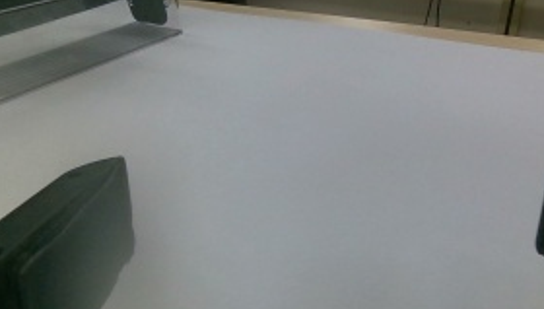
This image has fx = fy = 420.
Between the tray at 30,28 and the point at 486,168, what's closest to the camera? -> The point at 486,168.
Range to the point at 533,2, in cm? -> About 131cm.
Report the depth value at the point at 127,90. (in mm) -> About 384mm.
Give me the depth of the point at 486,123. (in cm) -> About 28cm.
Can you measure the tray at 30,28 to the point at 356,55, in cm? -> About 30cm.
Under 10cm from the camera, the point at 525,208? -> No.
